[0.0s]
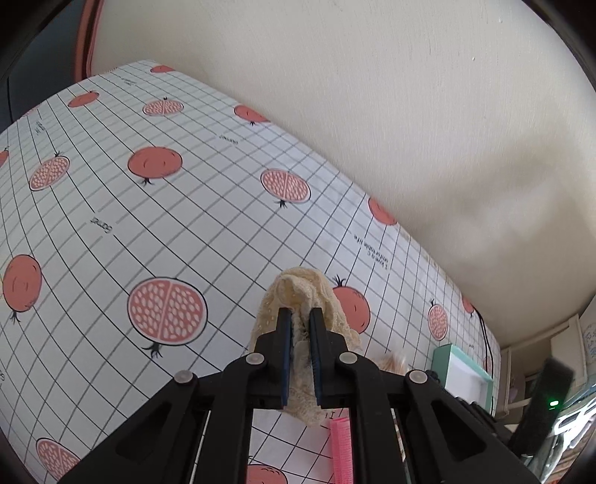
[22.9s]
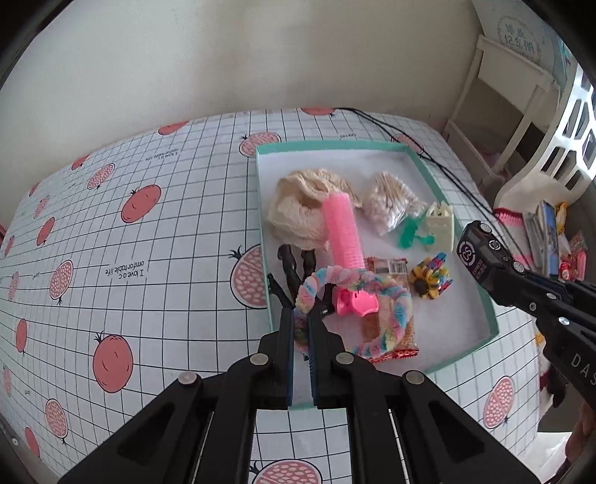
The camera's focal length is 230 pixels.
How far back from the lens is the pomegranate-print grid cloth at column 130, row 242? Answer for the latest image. 23.3cm
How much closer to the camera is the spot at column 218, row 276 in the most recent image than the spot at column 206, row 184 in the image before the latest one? 3.6cm
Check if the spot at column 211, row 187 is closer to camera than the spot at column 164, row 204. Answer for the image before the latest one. no
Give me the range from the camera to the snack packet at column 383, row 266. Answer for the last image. 20.7cm
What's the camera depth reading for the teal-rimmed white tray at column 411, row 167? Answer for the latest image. 29.9cm
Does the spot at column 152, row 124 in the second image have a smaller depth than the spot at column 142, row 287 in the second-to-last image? no
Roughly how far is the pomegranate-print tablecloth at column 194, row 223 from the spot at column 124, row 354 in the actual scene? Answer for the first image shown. 15.0cm
